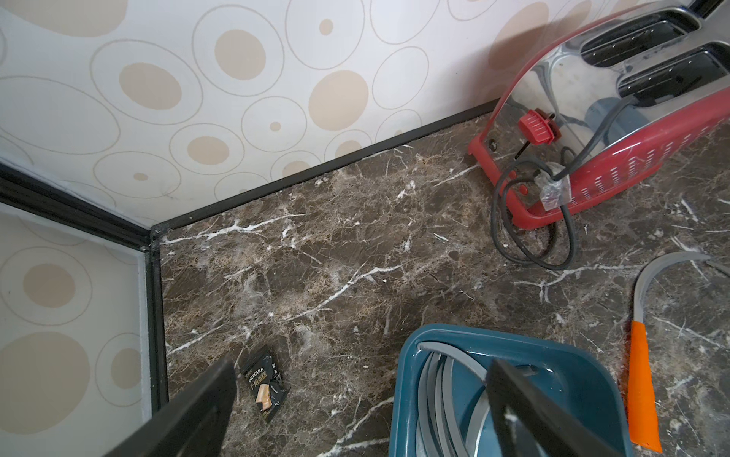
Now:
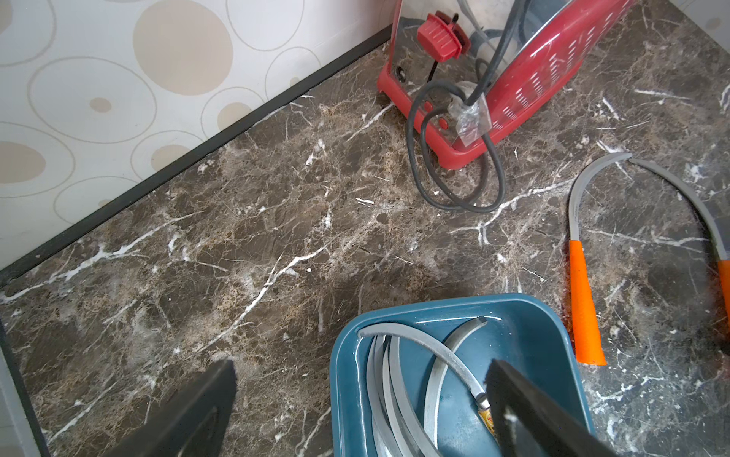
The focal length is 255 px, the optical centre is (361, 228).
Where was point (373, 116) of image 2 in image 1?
[459, 171]
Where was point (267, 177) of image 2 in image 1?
[365, 200]
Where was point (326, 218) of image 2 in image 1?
[406, 243]
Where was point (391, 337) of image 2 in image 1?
[446, 358]
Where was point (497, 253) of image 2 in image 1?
[556, 312]
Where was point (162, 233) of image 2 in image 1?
[280, 222]
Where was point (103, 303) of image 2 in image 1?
[228, 263]
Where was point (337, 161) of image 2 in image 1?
[423, 200]
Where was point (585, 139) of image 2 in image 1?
[659, 233]
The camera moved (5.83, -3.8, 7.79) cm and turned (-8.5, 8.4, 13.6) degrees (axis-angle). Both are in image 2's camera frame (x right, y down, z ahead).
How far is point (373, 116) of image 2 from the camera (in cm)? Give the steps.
In image 1: (459, 171)
Lens distortion: small, but non-square pixels can throw off triangulation
Estimated depth ≈ 39.3 cm
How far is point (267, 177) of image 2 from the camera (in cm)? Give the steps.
In image 1: (365, 200)
Lens distortion: small
Corrected for the turn = (365, 200) rotated by (8.5, -8.4, -13.6) degrees = (316, 165)
Shift in x = 316 − 267 = 49 px
Pixels from centre = 316 − 361 = -45 px
Depth = (focal length × move right − pixels from centre × move ahead) ÷ shift = (255 × 5.83 − (-45) × 7.79) ÷ 49 = (1486.65 − (-350.55)) ÷ 49 = 1837.2 ÷ 49 = 37.5 cm
